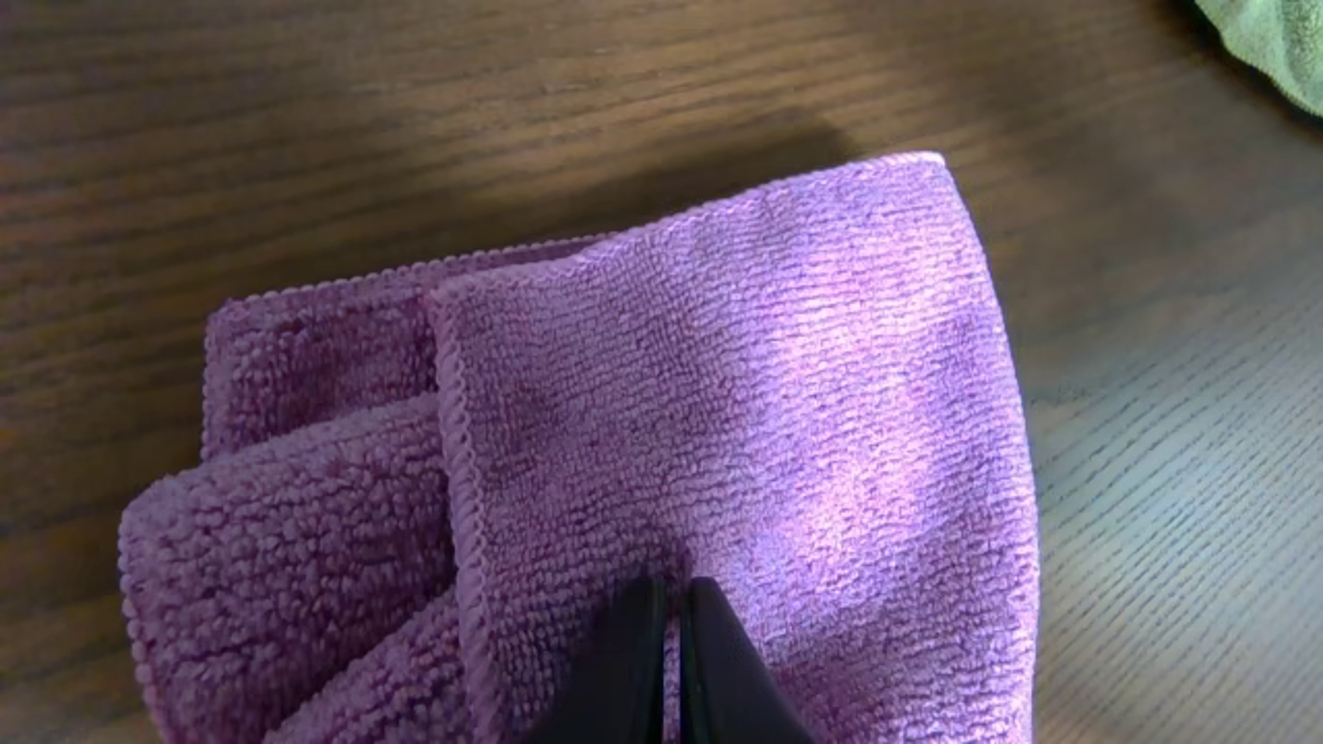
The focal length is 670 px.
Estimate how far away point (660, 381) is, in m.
0.11
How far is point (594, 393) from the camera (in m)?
0.11
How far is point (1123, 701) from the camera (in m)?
0.19
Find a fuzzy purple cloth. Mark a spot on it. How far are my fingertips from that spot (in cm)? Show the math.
Where the fingertips would meet: at (660, 610), depth: about 9.5 cm
Fuzzy purple cloth: at (695, 395), depth: about 10.7 cm
Ahead = object depth - fingertip depth = 10.7 - 9.5 = 1.2 cm
Right of the fingertips: about 0.5 cm
Down from the fingertips: about -3.0 cm
Distance = sqrt(ahead^2 + right^2 + down^2) = sqrt(1.2^2 + 0.5^2 + (-3.0)^2) = 3.3 cm
